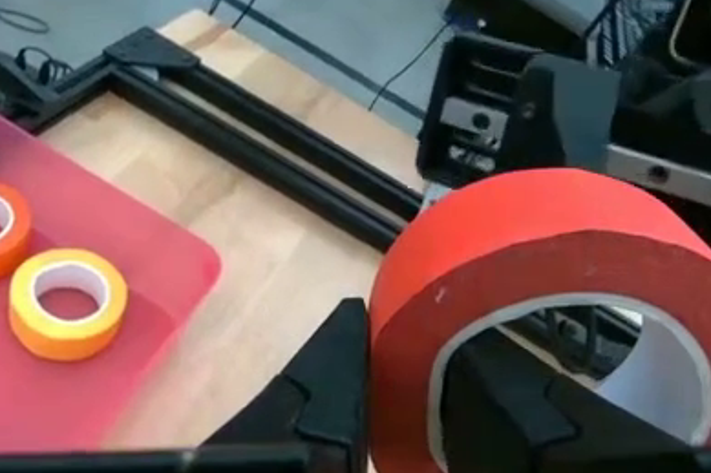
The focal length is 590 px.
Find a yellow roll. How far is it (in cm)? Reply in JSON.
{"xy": [61, 338], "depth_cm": 31.6}
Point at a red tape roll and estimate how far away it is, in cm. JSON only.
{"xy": [547, 238], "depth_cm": 8.0}
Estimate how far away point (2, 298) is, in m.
0.342
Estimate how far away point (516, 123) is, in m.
0.198
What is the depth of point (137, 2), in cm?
213.0
